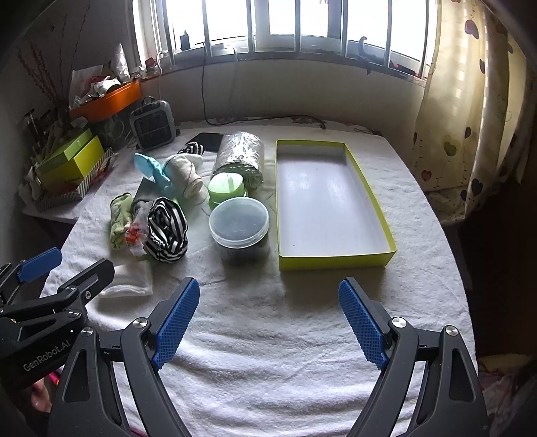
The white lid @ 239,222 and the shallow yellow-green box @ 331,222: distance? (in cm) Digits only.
14.3
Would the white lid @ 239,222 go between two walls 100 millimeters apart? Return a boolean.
True
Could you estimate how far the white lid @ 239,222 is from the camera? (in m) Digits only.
0.231
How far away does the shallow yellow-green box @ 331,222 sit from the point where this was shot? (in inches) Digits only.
11.7
